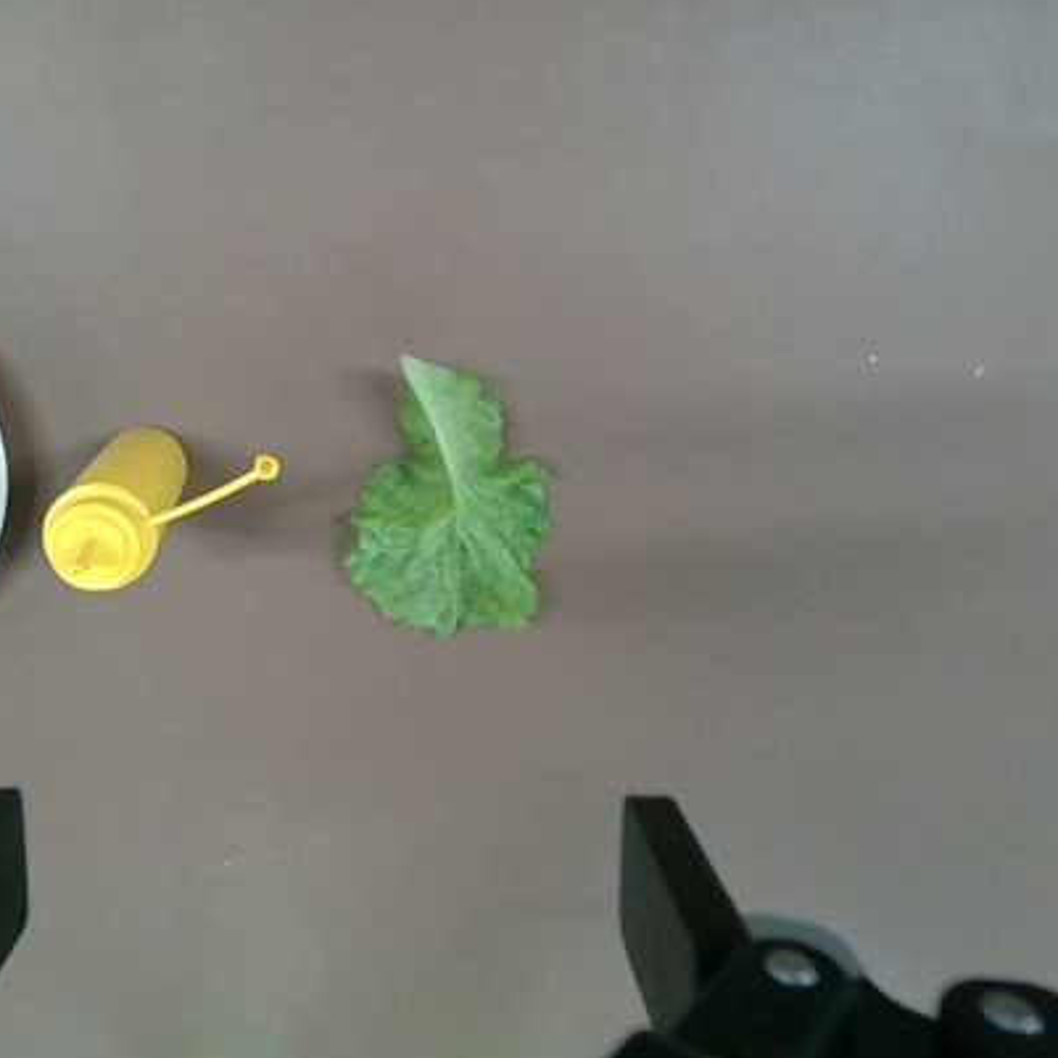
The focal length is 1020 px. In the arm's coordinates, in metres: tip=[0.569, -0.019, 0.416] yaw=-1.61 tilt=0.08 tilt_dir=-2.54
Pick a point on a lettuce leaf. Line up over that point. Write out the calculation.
Lettuce leaf: pixel (449, 521)
Where the gripper would land: (336, 421)
Offset right in the picture ≈ 0.061 m
Offset up in the picture ≈ -0.054 m
Picture right, in the arm's axes = (cos(yaw), sin(yaw)) = (cos(-1.61), sin(-1.61)) = (-0.039, -0.999)
Picture up, in the arm's axes = (-sin(yaw), cos(yaw)) = (0.999, -0.039)
Move = offset right * picture right + offset up * picture up = 0.061 * (-0.039, -0.999) + (-0.054) * (0.999, -0.039) = (-0.056, -0.059) m
Target = tip + move = (0.569, -0.019) + (-0.056, -0.059) = (0.513, -0.078) m
Distance to move = sqrt((-0.056)^2 + (-0.059)^2) = 0.081 m
Lined up to begin with (within 0.02 m)? 0.081 >= 0.02, so no
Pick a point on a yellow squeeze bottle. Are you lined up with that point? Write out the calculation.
Yellow squeeze bottle: pixel (104, 529)
Where the gripper would land: (336, 421)
Offset right in the picture ≈ -0.095 m
Offset up in the picture ≈ -0.019 m
Picture right, in the arm's axes = (cos(yaw), sin(yaw)) = (cos(-1.61), sin(-1.61)) = (-0.039, -0.999)
Picture up, in the arm's axes = (-sin(yaw), cos(yaw)) = (0.999, -0.039)
Move = offset right * picture right + offset up * picture up = -0.095 * (-0.039, -0.999) + (-0.019) * (0.999, -0.039) = (-0.015, 0.096) m
Target = tip + move = (0.569, -0.019) + (-0.015, 0.096) = (0.554, 0.077) m
Distance to move = sqrt((-0.015)^2 + 0.096^2) = 0.097 m
Lined up (within 0.02 m)? 0.097 >= 0.02, so no
